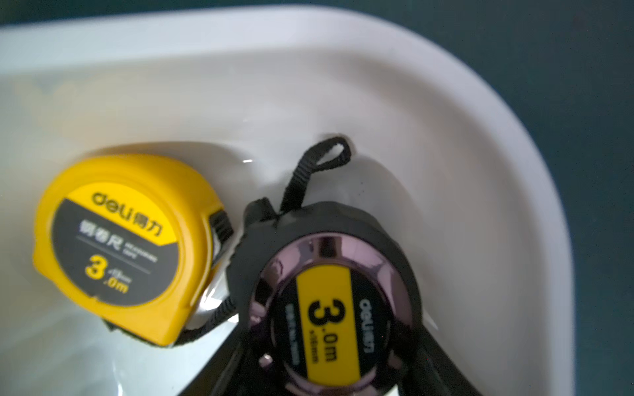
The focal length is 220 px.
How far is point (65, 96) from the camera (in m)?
0.062
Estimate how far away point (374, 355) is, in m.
0.065
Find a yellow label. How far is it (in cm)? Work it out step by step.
Pixel: (324, 283)
Edges: (302, 328), (355, 323)
Size in pixels = sqrt((355 - 302)^2 + (328 - 323)^2) = 53 px
Actual size ≈ 1.5 cm
Depth = focal length * actual size / size in pixels = 220 * 1.5 / 53 = 6.2 cm
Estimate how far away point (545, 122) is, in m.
0.109
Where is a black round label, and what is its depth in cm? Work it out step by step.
Pixel: (120, 268)
Edges: (94, 297), (122, 227)
Size in pixels = sqrt((122 - 94)^2 + (297 - 227)^2) = 75 px
Actual size ≈ 2.5 cm
Depth = focal length * actual size / size in pixels = 220 * 2.5 / 75 = 7.3 cm
